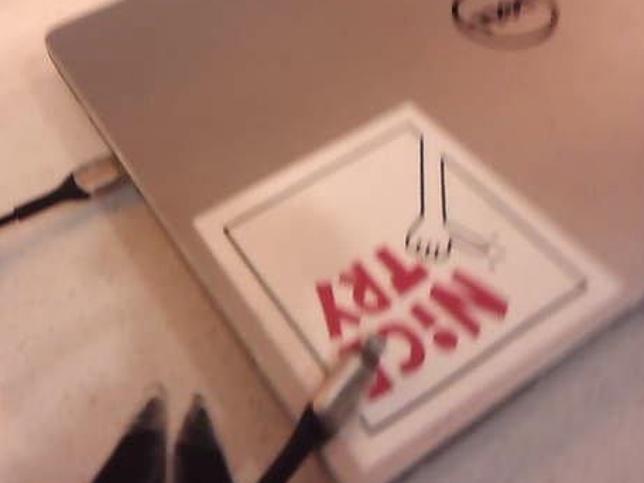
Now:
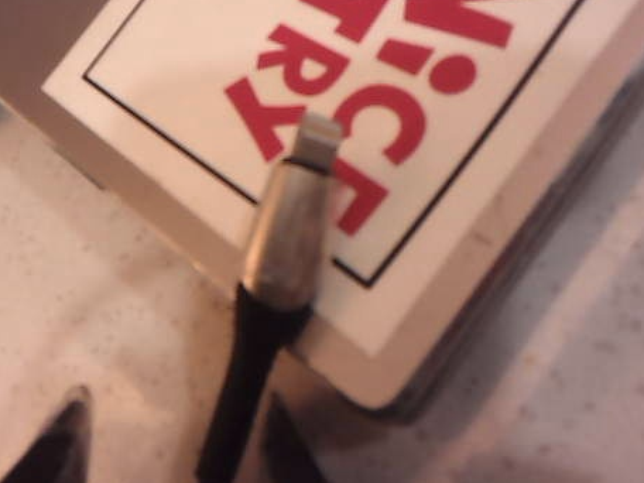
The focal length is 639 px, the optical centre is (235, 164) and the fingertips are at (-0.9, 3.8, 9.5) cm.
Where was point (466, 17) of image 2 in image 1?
[461, 311]
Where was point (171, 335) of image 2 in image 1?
[216, 405]
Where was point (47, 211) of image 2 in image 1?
[145, 287]
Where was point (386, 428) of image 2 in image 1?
out of view
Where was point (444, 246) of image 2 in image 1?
[416, 427]
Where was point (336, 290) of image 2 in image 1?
[353, 428]
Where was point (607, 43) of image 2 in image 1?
[522, 359]
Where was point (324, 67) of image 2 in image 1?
[377, 299]
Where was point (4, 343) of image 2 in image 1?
[91, 365]
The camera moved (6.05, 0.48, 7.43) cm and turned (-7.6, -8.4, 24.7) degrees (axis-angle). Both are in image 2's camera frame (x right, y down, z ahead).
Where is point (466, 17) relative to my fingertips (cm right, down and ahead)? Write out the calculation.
Match in image 1: (461, 311)
Lens distortion: small
Without the rotation = (461, 311) rotated by (7.6, 8.4, -24.7) degrees = (593, 100)
Disparity in x = 593 - 466 = 127 px
Pixels from centre = 593 - 235 = 358 px
Depth = (focal length · move right - pixels from centre · move ahead) / disparity = (639 · 6.05 - 358 · 7.43) / 127 = (3865.95 - 2659.94) / 127 = 1206.01 / 127 = 9.5 cm
Right of the camera = (x - centre x) · depth / focal length = (466 - 235) · 9.5 / 639 = 3.4 cm
Down from the camera = (y - centre y) · depth / focal length = (17 - 164) · 9.5 / 639 = -2.2 cm
Offset = (right, down, depth) - fingertips = (3.4, -2.2, 9.5) - (-0.9, 3.8, 9.5) = (4.3, -6.0, 0.0) cm
Between the fingers? no
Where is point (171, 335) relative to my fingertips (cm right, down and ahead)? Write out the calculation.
Match in image 1: (216, 405)
Lens distortion: small
Without the rotation = (216, 405) rotated by (7.6, 8.4, -24.7) degrees = (389, 285)
Disparity in x = 389 - 171 = 218 px
Pixels from centre = 389 - 235 = 154 px
Depth = (focal length · move right - pixels from centre · move ahead) / disparity = (639 · 6.05 - 154 · 7.43) / 218 = (3865.95 - 1144.22) / 218 = 2721.73 / 218 = 12.5 cm
Right of the camera = (x - centre x) · depth / focal length = (171 - 235) · 12.5 / 639 = -1.3 cm
Down from the camera = (y - centre y) · depth / focal length = (335 - 164) · 12.5 / 639 = 3.3 cm
Offset = (right, down, depth) - fingertips = (-1.3, 3.3, 12.5) - (-0.9, 3.8, 9.5) = (-0.4, -0.5, 3.0) cm
Between the fingers? no
